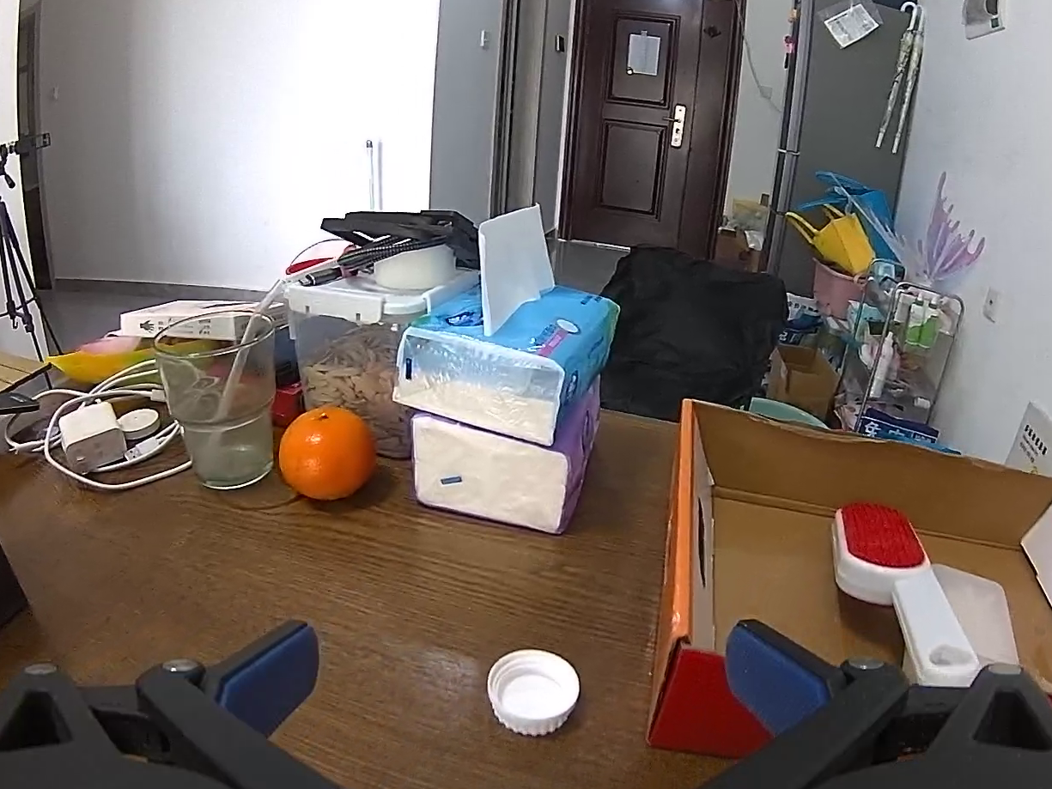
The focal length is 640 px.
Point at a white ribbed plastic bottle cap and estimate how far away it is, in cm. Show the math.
Pixel: (534, 688)
Endpoints: (487, 693), (580, 693)
Apparent size = 580 − 487 = 93 px
Actual size ≈ 4.2 cm
Depth = focal length × actual size ÷ apparent size = 640 × 4.2 ÷ 93 = 28.9 cm
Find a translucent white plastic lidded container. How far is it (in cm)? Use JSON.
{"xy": [978, 608], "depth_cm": 29.0}
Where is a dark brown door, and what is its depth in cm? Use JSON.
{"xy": [647, 110], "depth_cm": 392.5}
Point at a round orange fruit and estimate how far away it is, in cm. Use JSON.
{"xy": [327, 454], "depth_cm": 39.2}
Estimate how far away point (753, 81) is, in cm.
360.5
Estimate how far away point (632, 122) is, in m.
4.00
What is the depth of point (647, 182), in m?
4.19
